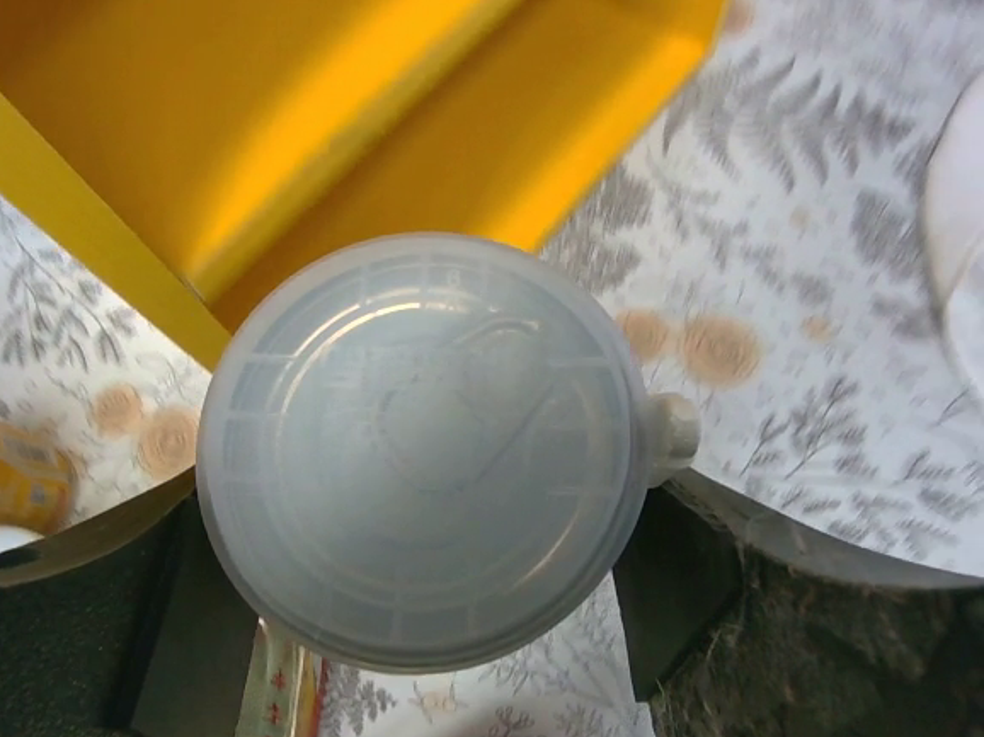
Can you estimate how wide the white-lidded can seen at (423,446) actually is?
(A) 0.047 metres
(B) 0.024 metres
(C) 0.065 metres
(D) 0.033 metres
=> C
